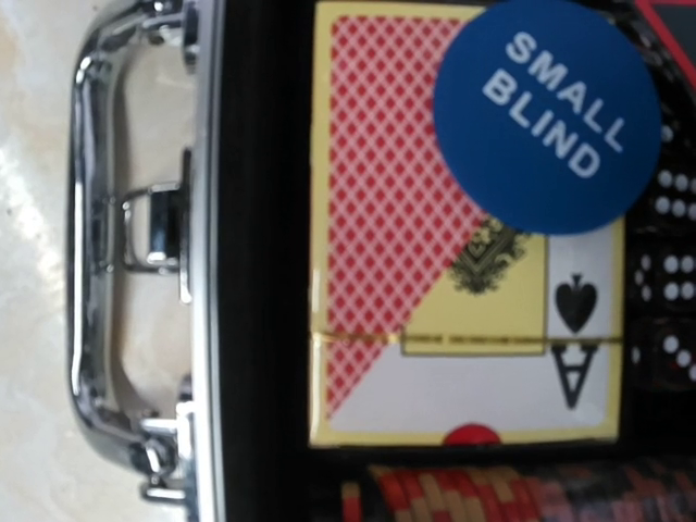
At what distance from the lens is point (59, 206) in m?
0.132

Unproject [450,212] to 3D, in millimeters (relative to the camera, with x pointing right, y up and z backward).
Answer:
(21, 9, -106)

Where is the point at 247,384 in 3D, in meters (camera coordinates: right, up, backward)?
(-0.017, -0.022, -0.100)

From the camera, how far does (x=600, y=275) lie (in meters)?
0.106

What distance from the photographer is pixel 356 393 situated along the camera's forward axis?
107mm

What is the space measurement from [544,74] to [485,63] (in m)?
0.012

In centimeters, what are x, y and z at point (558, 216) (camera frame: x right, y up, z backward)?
(4.2, 0.9, -10.3)

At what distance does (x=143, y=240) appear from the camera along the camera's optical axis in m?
0.131

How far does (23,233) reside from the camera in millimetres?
132

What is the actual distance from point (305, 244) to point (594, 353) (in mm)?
63

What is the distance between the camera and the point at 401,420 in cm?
10.7

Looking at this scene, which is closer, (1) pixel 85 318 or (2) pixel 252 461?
(2) pixel 252 461

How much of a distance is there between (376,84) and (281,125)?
0.068 feet

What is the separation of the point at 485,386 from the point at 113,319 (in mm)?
88

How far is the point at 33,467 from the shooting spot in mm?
132

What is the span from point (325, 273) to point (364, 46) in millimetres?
46

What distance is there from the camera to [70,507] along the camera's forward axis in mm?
132

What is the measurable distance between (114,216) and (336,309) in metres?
0.061

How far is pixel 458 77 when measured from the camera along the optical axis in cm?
10.3

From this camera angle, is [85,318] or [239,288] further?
[85,318]
